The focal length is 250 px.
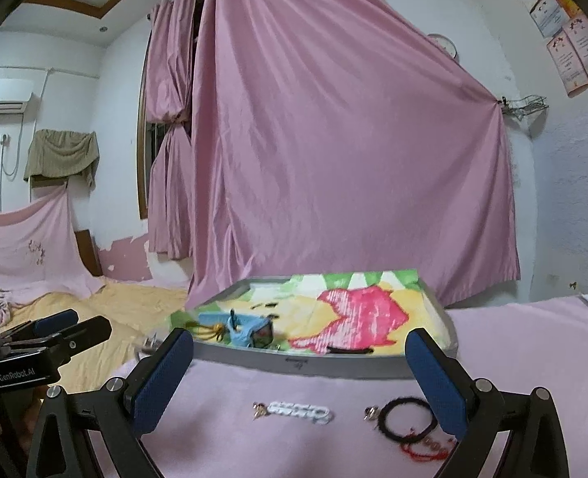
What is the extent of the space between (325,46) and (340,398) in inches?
54.60

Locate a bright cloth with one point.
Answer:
(357,314)

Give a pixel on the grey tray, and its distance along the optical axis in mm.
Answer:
(295, 366), 232 mm

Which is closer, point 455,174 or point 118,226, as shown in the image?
point 455,174

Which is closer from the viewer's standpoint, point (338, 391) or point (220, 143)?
point (338, 391)

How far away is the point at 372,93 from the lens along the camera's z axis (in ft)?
3.23

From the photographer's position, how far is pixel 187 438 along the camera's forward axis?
0.488 feet

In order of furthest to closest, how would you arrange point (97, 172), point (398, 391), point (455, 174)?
point (97, 172) > point (455, 174) > point (398, 391)

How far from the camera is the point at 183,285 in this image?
63.43 inches

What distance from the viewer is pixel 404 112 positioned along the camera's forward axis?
95.8cm

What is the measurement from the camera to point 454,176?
934 millimetres

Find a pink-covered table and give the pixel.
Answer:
(521, 351)

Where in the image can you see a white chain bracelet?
[301, 411]

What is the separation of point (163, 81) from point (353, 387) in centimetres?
197.5

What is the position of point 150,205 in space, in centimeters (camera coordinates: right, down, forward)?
(-101.8, -25.3, 158.4)

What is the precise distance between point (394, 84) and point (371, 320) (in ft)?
3.57

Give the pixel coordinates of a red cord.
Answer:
[427, 448]

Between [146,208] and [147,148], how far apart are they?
18.58 inches

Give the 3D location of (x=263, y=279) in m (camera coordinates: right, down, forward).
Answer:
(-0.063, 0.083, 0.510)

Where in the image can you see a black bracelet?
(408, 415)

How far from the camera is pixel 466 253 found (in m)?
0.91

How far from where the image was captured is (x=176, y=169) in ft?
4.87

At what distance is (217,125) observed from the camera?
3.820 feet
